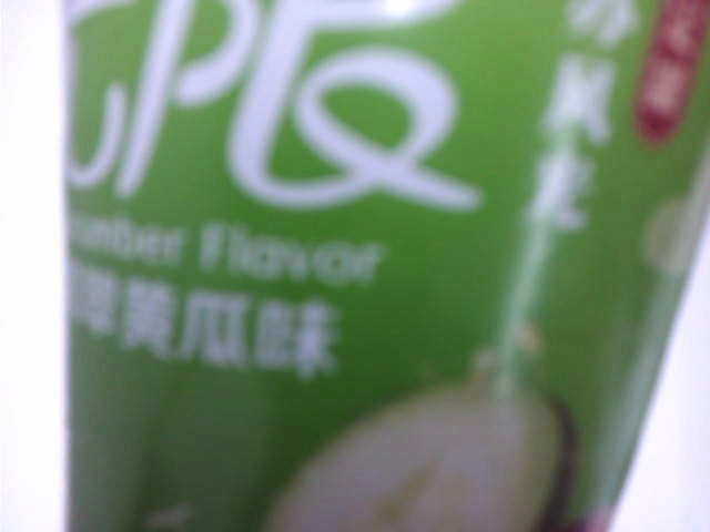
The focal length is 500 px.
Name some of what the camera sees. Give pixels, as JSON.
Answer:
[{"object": "tub", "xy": [333, 277]}]

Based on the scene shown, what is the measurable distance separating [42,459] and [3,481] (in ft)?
0.110

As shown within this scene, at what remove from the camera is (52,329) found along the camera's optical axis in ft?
1.067

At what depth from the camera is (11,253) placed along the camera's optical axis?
12.88 inches

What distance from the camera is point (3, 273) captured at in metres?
0.328

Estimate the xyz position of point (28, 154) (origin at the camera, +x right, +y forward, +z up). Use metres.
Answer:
(-0.216, 0.325, 0.073)

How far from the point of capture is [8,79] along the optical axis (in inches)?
12.79

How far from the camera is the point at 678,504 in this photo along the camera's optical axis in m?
0.285

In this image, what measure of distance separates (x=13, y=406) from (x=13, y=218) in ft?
0.400

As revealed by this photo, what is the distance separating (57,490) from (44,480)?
0.41 inches

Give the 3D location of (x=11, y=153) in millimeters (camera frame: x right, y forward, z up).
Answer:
(-228, 326, 74)

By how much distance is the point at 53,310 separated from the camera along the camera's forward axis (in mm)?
325

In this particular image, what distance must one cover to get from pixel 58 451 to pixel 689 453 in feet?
1.254

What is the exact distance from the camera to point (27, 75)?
32.4 centimetres

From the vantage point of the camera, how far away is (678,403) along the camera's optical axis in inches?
11.18
